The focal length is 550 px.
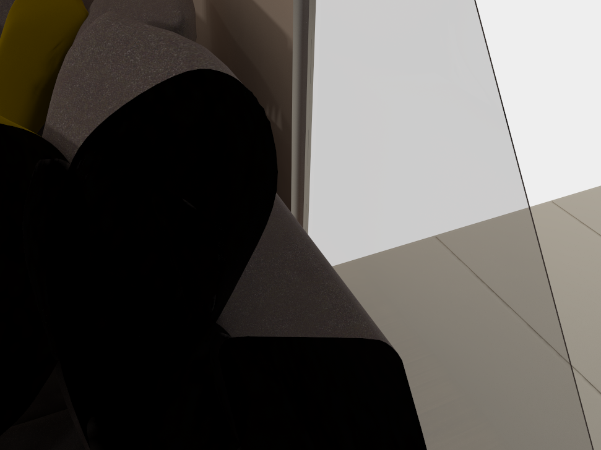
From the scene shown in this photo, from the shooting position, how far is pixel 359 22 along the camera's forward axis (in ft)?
3.91

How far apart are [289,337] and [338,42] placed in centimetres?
75

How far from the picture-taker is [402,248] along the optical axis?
1260 mm

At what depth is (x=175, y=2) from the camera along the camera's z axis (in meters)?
1.25

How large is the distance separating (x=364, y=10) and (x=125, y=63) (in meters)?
0.53

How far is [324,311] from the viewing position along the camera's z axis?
36.0 inches

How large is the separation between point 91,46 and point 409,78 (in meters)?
0.60

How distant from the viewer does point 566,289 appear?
6.76ft

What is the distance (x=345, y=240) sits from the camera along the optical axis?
154 cm

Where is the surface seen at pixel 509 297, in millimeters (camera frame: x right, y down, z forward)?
(365, 126, 966)

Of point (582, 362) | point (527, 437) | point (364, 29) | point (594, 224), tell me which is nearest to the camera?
point (527, 437)

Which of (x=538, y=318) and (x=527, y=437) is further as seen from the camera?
(x=527, y=437)

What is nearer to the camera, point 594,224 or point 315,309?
point 315,309

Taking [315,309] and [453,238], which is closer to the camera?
[315,309]

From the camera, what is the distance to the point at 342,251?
1575 millimetres

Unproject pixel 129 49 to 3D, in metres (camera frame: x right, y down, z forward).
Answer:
(-0.30, -0.30, 0.95)

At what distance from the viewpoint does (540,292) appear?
894mm

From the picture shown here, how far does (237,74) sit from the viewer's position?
76.3 inches

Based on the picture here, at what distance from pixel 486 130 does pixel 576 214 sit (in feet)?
5.86

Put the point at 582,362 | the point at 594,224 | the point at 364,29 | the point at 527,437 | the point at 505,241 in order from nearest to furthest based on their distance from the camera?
the point at 505,241
the point at 527,437
the point at 364,29
the point at 582,362
the point at 594,224

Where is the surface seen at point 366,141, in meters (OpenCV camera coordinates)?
(0.16, -0.20, 1.29)

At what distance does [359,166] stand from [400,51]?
1.12 feet

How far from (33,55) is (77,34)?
190 mm
